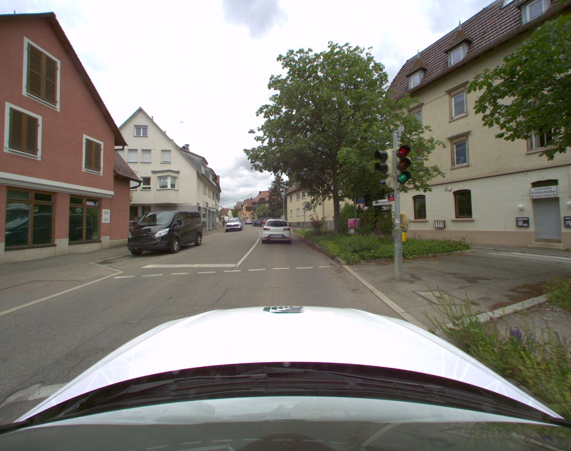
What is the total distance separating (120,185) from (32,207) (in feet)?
15.9

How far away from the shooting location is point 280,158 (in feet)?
37.1

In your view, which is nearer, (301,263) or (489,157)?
(301,263)

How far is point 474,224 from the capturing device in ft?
52.2

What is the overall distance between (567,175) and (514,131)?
11.1 metres

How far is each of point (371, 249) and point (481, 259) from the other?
385 cm

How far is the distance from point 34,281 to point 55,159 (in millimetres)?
6434

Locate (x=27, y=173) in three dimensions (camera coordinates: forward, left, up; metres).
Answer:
(8.57, 9.40, 1.85)

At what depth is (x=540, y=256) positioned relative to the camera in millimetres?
10316

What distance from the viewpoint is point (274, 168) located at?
13.1 m

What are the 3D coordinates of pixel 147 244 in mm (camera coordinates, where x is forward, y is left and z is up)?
(10009, 5749, -753)

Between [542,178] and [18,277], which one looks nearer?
[18,277]

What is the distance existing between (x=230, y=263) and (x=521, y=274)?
789 centimetres

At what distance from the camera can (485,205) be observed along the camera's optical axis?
1535 centimetres

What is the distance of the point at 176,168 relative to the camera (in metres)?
24.4

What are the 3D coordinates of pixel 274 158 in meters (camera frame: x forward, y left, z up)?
(12.06, 0.55, 3.35)

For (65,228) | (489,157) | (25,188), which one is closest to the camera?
(25,188)

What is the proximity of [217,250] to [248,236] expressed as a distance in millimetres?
8989

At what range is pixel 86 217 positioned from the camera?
11.5 m

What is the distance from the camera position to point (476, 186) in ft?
51.4

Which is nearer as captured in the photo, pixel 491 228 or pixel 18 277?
pixel 18 277

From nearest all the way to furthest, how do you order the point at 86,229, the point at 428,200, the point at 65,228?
the point at 65,228 → the point at 86,229 → the point at 428,200

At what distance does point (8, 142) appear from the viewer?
26.1 ft
